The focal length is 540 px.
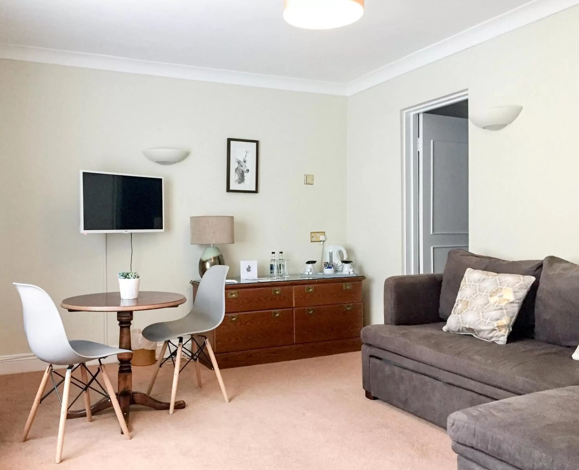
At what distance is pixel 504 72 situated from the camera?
3744 millimetres

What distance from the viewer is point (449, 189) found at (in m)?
4.93

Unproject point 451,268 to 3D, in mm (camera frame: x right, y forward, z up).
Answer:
(1050, 3538, -217)

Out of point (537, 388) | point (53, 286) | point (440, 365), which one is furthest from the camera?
point (53, 286)

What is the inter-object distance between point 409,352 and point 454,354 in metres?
0.33

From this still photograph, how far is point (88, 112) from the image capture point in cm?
440

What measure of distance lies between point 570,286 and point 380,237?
2318 millimetres

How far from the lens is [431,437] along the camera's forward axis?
2.83m

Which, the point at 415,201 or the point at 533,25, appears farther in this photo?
the point at 415,201

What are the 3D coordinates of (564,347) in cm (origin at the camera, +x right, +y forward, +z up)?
(140, 278, -57)

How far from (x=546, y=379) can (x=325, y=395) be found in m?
1.56

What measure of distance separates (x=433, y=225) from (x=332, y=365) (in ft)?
5.05

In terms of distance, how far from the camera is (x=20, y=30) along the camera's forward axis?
12.6 ft

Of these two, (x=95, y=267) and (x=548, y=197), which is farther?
(x=95, y=267)

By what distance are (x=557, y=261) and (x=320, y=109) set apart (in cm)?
291

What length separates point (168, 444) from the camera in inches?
108

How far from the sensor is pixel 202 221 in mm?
4409

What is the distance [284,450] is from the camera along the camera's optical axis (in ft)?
8.81

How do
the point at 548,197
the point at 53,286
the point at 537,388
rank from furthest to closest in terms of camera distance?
the point at 53,286 → the point at 548,197 → the point at 537,388

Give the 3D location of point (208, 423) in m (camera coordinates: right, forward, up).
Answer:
(-0.46, 3.06, -1.06)

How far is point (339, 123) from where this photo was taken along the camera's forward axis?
541 cm

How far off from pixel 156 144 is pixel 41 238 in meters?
1.19

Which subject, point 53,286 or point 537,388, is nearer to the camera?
point 537,388
